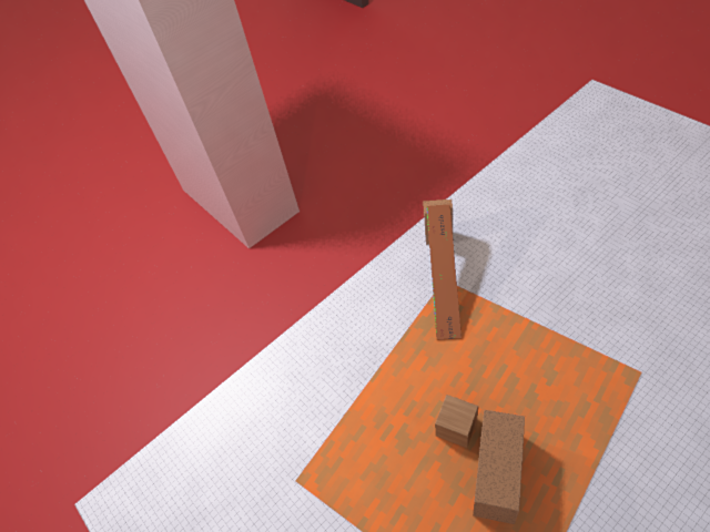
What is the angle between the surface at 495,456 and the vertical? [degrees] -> Approximately 90 degrees
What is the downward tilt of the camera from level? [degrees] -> Approximately 51 degrees
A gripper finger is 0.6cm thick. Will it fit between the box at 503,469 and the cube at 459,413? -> Yep
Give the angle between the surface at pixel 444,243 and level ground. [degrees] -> Approximately 23 degrees
